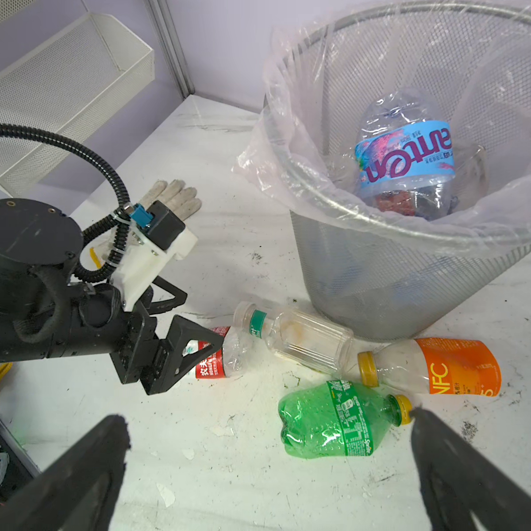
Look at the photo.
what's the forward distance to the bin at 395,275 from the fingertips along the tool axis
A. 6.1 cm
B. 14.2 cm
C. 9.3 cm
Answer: B
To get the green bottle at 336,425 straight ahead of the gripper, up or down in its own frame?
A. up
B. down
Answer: B
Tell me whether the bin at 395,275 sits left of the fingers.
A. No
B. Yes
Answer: A
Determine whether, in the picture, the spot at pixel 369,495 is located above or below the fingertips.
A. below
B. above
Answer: A
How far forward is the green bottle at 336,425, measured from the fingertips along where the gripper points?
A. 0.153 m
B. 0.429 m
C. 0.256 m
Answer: A
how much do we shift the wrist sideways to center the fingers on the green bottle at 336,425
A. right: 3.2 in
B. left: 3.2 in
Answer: A
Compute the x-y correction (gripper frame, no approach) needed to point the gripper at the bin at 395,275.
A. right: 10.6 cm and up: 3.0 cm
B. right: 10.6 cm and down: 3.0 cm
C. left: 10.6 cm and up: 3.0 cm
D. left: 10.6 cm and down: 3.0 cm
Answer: B
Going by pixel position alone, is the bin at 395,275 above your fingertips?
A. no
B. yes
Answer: B
